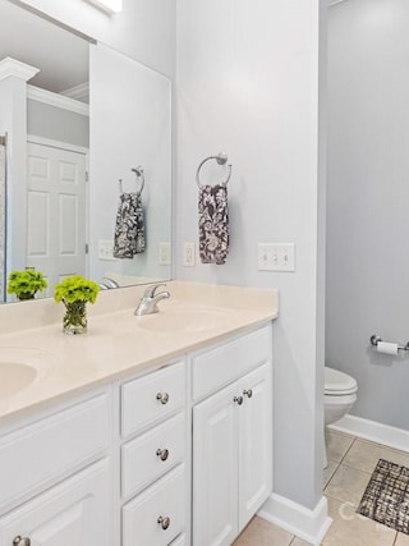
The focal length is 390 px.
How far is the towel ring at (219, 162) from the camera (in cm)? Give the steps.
Edges: (195, 171), (231, 171)
True span ≈ 16.6 cm
Span in pixels = 231 − 195 = 36 px
Distance = focal length × true span ÷ span in pixels = 390 × 16.6 ÷ 36 = 179.8 cm
